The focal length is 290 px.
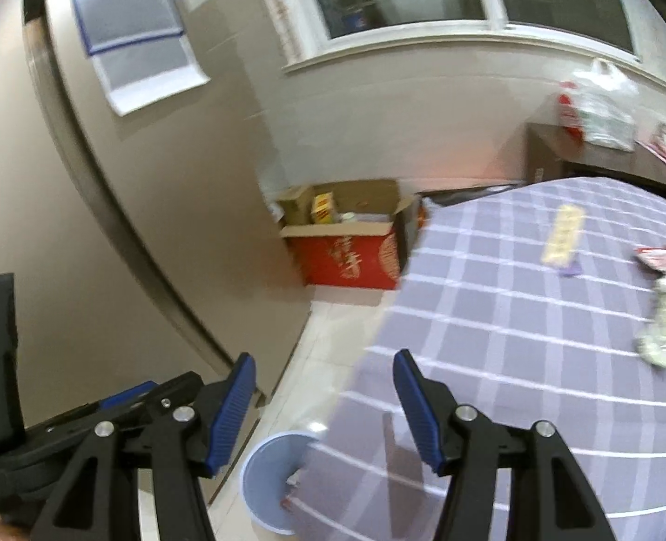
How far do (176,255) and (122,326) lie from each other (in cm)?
20.1

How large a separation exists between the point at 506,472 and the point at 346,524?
7.6 centimetres

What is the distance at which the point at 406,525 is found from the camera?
0.274 feet

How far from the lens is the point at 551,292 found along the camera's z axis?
0.506ft

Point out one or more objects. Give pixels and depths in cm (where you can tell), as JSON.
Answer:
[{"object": "yellow strip", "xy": [562, 235], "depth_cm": 17.0}, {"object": "purple checked tablecloth", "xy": [507, 328], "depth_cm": 14.7}, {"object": "crumpled pale wrapper", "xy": [662, 328]}, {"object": "plastic bag", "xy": [595, 100]}, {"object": "tall beige fridge", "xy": [111, 207], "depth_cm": 43.4}, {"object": "red-and-white wrapper", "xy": [658, 258]}]

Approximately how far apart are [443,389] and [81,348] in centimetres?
56.8

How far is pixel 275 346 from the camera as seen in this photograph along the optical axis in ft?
3.045

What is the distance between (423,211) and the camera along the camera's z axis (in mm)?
911

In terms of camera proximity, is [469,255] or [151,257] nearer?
[469,255]

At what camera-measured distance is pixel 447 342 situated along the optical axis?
15.3 cm

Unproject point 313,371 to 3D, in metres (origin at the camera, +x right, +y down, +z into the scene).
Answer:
(-0.065, 0.352, 0.959)

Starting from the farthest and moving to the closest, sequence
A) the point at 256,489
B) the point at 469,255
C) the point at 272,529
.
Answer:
the point at 256,489 → the point at 272,529 → the point at 469,255

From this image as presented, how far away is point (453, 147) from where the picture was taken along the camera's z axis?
89.2 centimetres

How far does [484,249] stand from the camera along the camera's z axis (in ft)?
0.669

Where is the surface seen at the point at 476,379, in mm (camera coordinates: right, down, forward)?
(76, 56, 130)

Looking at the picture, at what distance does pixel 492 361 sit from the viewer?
0.441 feet

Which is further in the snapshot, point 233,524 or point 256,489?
point 233,524

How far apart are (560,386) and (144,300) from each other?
2.084 ft
